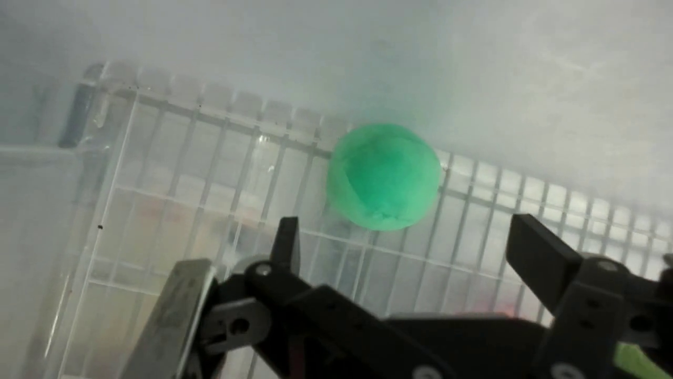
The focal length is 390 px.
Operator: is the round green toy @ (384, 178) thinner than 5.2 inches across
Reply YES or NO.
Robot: YES
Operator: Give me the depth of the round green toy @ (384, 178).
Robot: 200 millimeters
